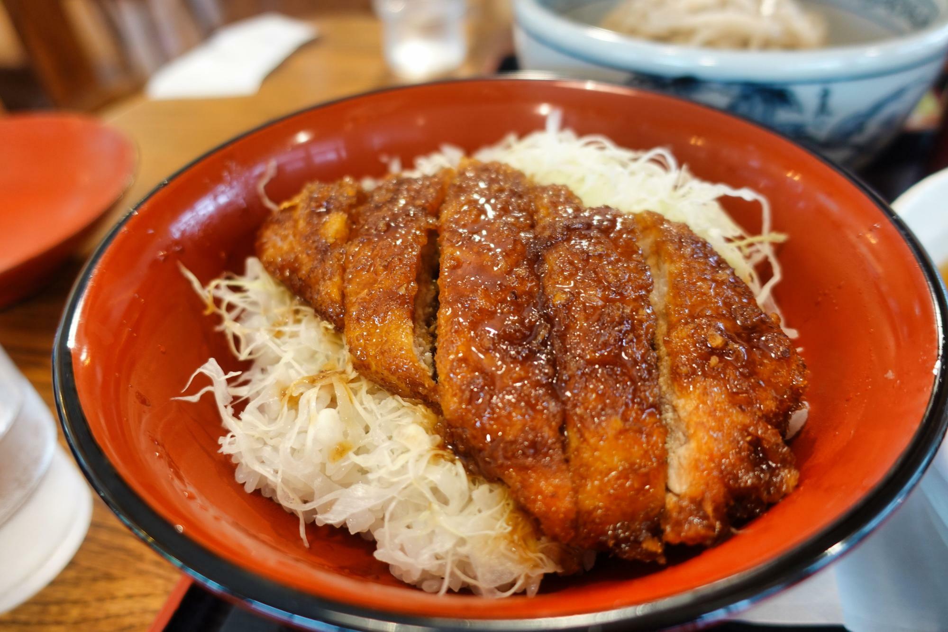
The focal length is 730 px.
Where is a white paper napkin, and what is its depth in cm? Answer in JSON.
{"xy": [232, 59], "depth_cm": 37.6}
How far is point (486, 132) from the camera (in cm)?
23.2
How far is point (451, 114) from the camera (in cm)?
22.9
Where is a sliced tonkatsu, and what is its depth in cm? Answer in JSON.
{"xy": [556, 346], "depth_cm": 14.9}
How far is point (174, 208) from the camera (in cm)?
18.7
